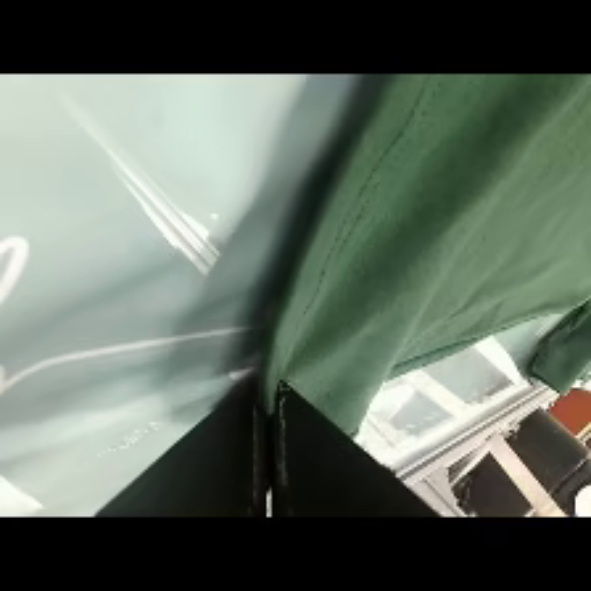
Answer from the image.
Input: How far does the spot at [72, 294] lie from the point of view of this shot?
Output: 10.8 cm
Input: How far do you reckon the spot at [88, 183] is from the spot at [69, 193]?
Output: 0.3 cm
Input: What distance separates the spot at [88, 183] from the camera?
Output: 9.3 cm
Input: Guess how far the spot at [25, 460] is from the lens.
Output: 13.5 cm
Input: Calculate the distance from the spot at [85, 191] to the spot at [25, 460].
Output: 6.9 cm
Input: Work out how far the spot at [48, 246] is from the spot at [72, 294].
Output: 1.3 cm
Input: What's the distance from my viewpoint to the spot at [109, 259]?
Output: 10.7 cm
